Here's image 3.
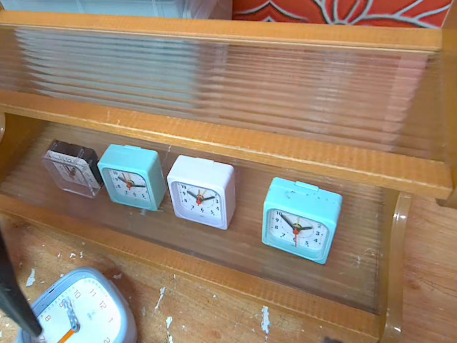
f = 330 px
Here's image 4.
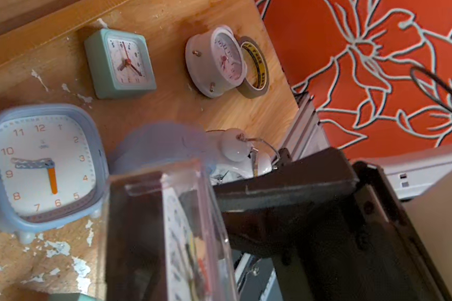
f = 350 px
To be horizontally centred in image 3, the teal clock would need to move left.
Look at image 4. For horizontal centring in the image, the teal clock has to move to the right.
